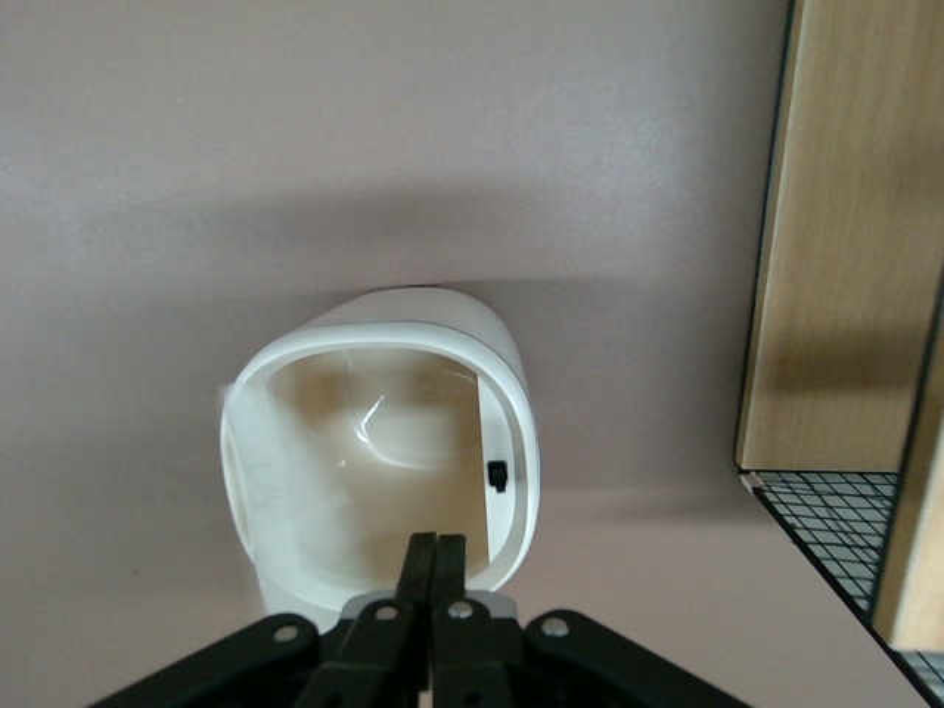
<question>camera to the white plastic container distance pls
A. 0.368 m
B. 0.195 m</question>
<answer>A</answer>
